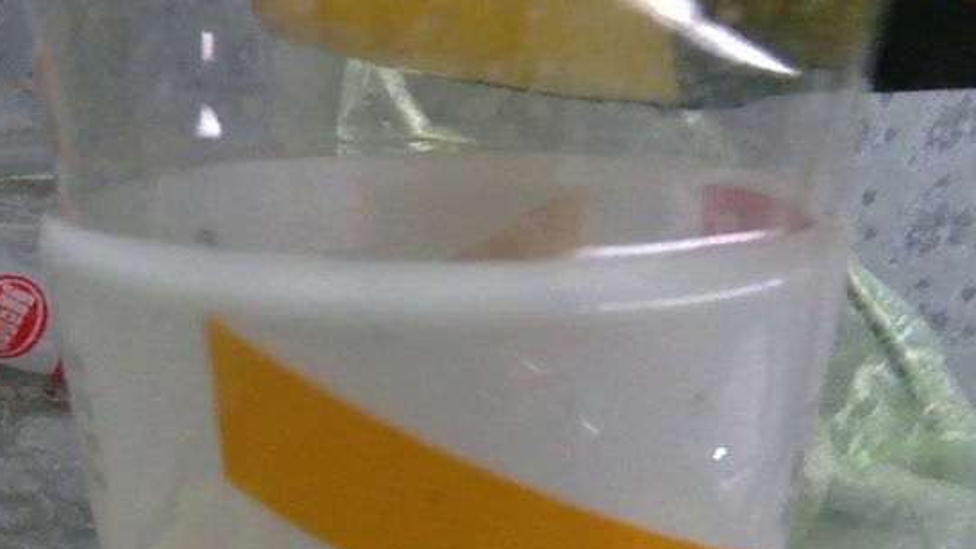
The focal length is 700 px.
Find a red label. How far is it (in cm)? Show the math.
Position in the image: (4, 317)
Endpoints: (4, 276), (4, 358)
Size in pixels = 358 − 276 = 82 px
True size ≈ 4.2 cm
Depth = focal length × true size ÷ size in pixels = 700 × 4.2 ÷ 82 = 35.9 cm
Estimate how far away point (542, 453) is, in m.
0.046
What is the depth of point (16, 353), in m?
0.356
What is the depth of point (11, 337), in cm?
35.0
